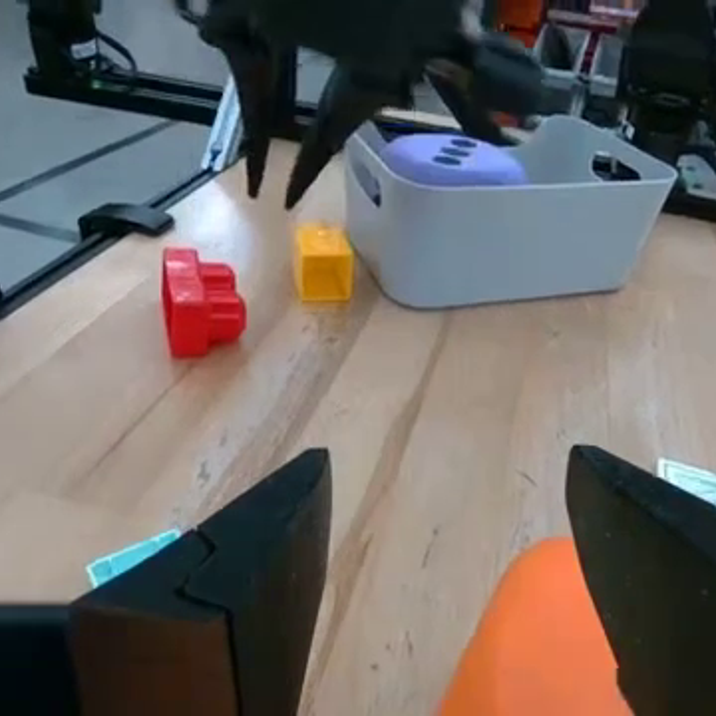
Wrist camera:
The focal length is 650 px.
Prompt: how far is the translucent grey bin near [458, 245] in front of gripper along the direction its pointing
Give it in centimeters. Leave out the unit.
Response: 27.6

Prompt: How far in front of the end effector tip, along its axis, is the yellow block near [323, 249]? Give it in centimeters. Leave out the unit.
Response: 28.8

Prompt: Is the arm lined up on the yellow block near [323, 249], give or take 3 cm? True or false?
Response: False

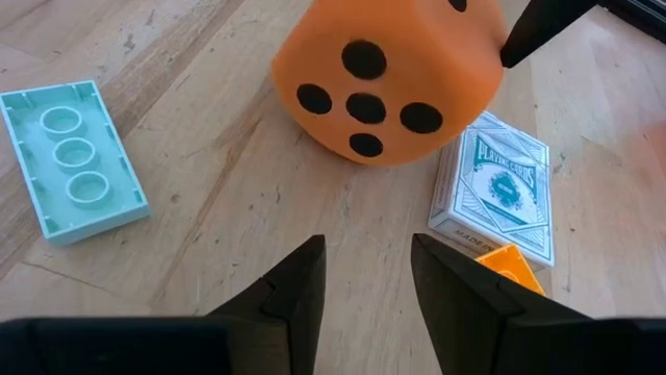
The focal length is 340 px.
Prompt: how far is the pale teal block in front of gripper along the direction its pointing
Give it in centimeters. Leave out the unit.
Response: 2.0

